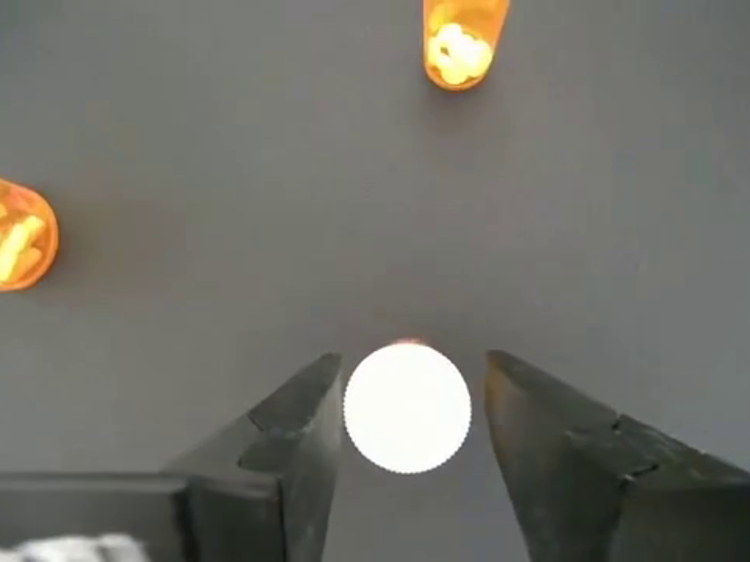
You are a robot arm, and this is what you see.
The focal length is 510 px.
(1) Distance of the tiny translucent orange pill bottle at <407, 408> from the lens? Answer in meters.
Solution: 0.11 m
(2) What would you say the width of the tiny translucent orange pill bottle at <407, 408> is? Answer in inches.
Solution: 1 in
